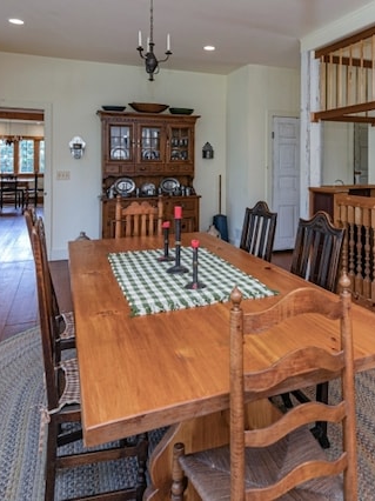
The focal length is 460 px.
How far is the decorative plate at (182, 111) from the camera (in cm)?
677.7
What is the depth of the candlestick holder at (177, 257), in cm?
246.3
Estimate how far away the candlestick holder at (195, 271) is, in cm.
209.0
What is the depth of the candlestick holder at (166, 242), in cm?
273.8
